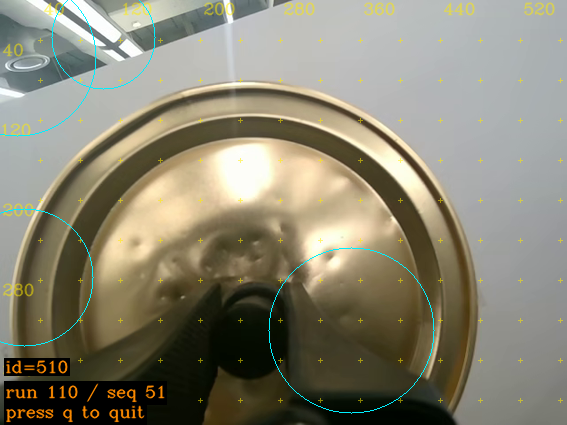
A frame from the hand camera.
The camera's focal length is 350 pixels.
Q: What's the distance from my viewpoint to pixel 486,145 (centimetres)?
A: 28.7 centimetres
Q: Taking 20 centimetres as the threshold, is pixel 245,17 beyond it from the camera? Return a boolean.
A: true
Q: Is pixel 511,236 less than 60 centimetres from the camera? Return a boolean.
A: true
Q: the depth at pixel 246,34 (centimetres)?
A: 29.0 centimetres
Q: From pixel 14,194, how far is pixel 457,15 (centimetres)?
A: 40.4 centimetres
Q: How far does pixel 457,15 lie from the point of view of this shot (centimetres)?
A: 30.3 centimetres
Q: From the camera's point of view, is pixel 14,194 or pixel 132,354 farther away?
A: pixel 14,194
